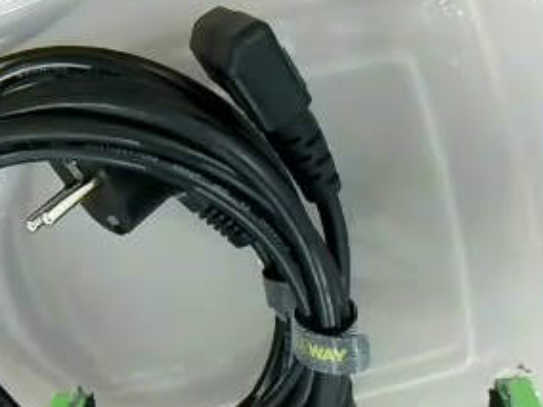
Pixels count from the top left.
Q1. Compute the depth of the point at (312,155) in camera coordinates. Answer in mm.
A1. Close to 175mm.

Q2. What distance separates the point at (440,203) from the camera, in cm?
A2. Looks like 23cm.

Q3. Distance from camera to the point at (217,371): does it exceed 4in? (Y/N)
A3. Y.

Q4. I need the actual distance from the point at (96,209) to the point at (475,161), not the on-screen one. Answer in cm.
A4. Approximately 12cm.

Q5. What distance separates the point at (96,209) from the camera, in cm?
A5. I'd estimate 19cm.

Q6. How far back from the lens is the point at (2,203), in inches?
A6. Roughly 9in from the viewpoint.

